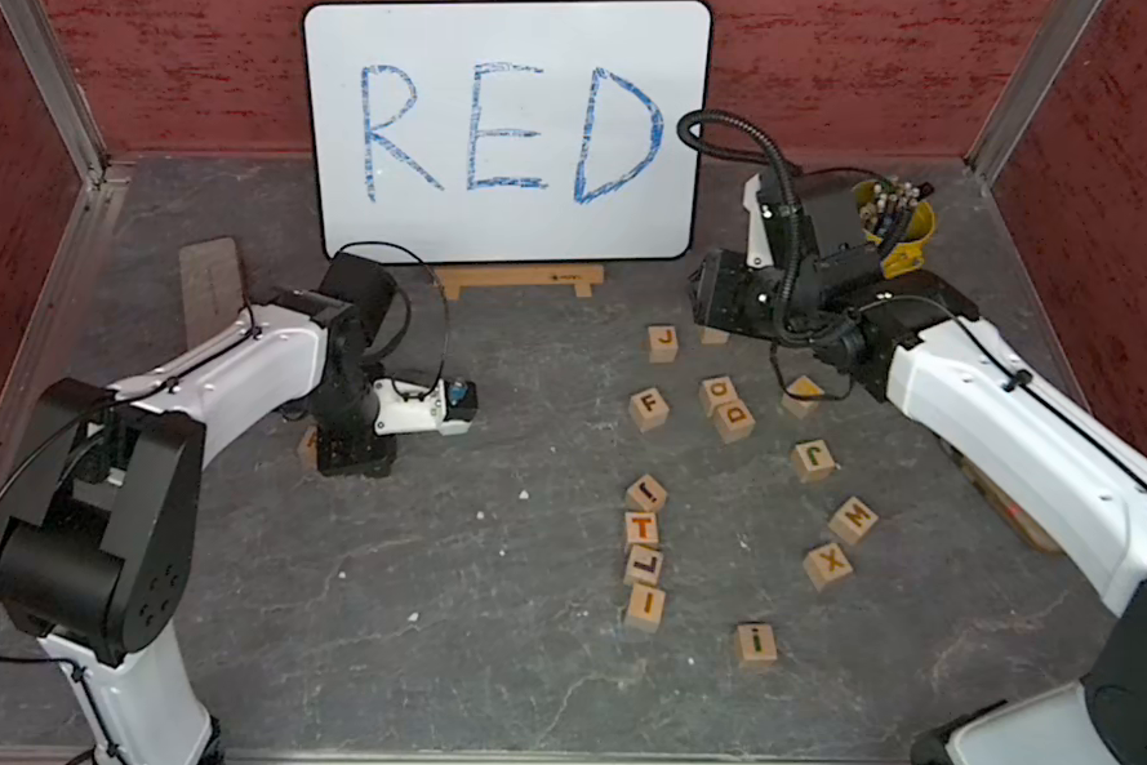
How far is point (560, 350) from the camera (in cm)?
104.7
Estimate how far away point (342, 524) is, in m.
0.920
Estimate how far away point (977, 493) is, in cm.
93.9
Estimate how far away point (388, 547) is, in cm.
90.5
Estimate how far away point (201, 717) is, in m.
0.661
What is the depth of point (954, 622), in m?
0.864
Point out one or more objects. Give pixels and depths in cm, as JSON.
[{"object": "wooden whiteboard stand", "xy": [454, 279], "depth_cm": 104.6}, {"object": "wooden block letter C", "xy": [812, 461], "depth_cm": 93.2}, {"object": "wooden block letter X", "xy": [823, 566], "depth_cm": 86.7}, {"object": "wooden block small i", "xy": [756, 643], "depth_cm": 82.3}, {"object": "wooden block lower I", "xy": [648, 601], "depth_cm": 84.3}, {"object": "wooden block letter F", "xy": [650, 410], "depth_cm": 96.7}]
